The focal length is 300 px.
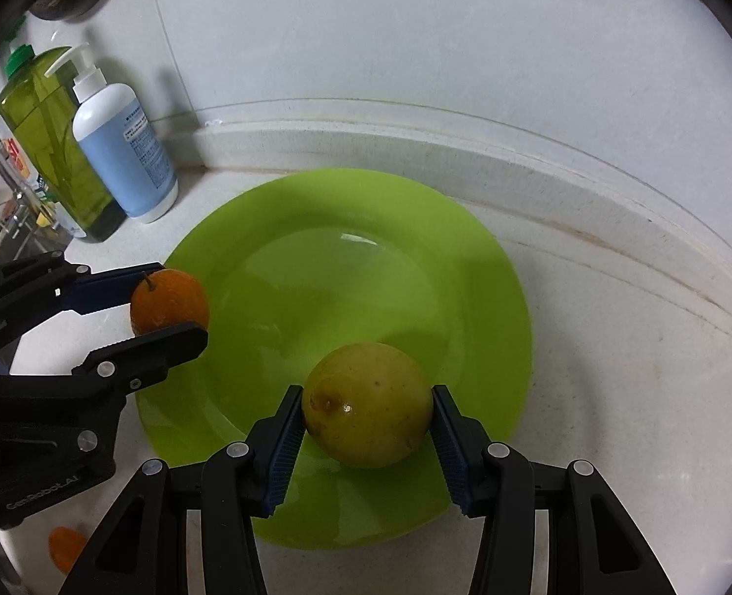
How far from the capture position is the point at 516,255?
18.2cm

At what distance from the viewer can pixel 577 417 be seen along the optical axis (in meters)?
0.128

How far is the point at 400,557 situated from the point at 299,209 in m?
0.209

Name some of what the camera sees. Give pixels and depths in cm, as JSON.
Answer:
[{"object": "lime-green round plate", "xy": [342, 247], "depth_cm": 18.2}, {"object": "yellow-green round fruit", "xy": [367, 405], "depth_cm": 8.9}]

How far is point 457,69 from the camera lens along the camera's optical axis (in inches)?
5.46

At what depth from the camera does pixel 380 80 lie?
0.529 ft

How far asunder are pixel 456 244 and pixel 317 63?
15.3 centimetres

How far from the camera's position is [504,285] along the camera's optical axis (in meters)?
0.148

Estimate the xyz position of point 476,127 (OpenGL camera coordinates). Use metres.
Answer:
(0.072, 0.113, -0.168)

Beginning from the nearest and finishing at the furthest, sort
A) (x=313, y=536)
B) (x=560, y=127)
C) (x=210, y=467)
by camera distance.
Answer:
(x=210, y=467) < (x=313, y=536) < (x=560, y=127)

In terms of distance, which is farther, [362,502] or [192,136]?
[192,136]

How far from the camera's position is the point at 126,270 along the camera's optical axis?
0.113 m

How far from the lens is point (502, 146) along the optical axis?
0.554 ft

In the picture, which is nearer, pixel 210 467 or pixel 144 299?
pixel 210 467

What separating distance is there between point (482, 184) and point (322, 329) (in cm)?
14.6

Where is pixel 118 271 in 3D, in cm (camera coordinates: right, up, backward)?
(-11.9, 1.4, -11.0)

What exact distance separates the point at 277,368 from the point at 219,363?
0.034 metres

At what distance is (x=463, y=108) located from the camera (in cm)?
16.1
